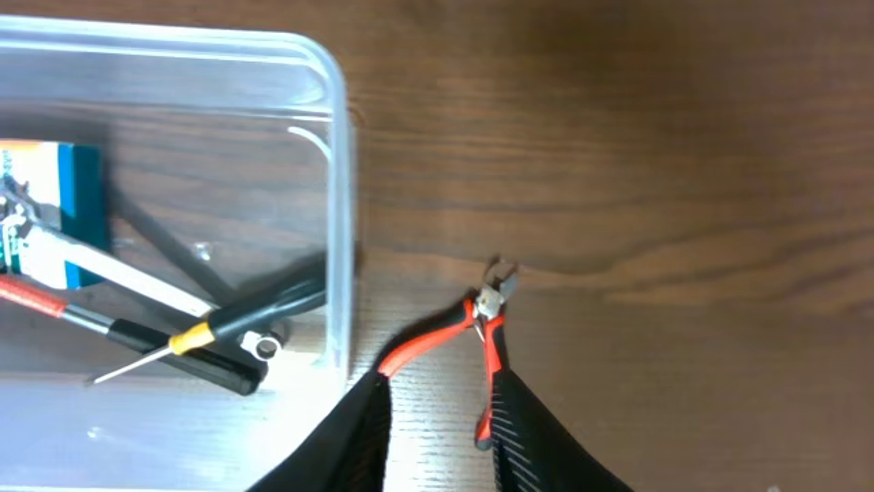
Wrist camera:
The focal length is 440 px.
Compared with the spot now at the image centre, does the container at x=208, y=107 slip out of the picture earlier or later when the camera turns left?
later

If this photo were printed and then turned round through a full circle, which side would the blue-and-white screwdriver box at x=52, y=168 be on, right or left?
left

